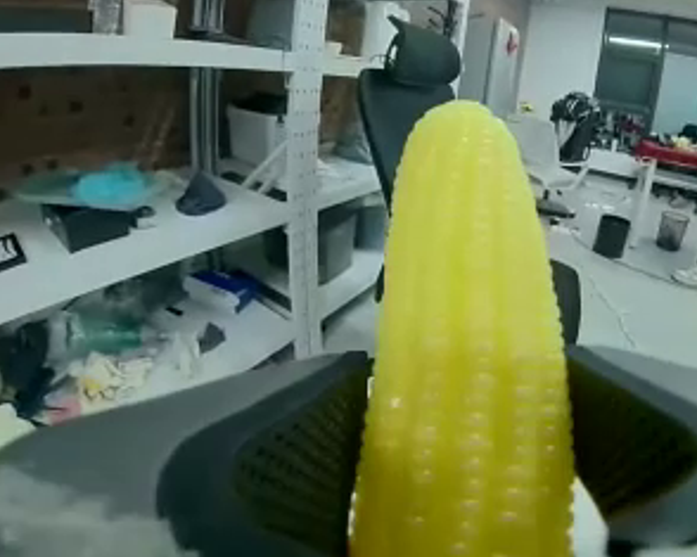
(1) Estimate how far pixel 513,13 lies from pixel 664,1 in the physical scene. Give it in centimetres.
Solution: 209.1 centimetres.
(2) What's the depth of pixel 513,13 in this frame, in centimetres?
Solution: 316.8 centimetres.
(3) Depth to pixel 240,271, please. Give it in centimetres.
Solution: 158.7 centimetres.
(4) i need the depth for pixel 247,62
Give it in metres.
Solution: 0.753 metres.
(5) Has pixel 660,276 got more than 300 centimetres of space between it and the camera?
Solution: No.
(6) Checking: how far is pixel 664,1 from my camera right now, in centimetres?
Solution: 235.8 centimetres.
